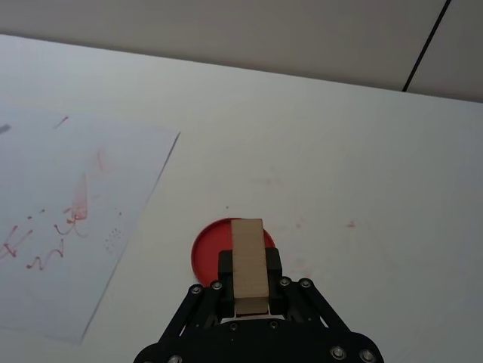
Question: Could you estimate how far the stamp near (249,249) is from the camera? Give it in millimeters.
Answer: 155 millimeters

Question: Longest visible extent of the stamp near (249,249)? Give it in millimeters.
Answer: 48 millimeters

Question: will need to grip the stamp near (249,249), how wide is it
Give it in millimeters.
Answer: 17 millimeters

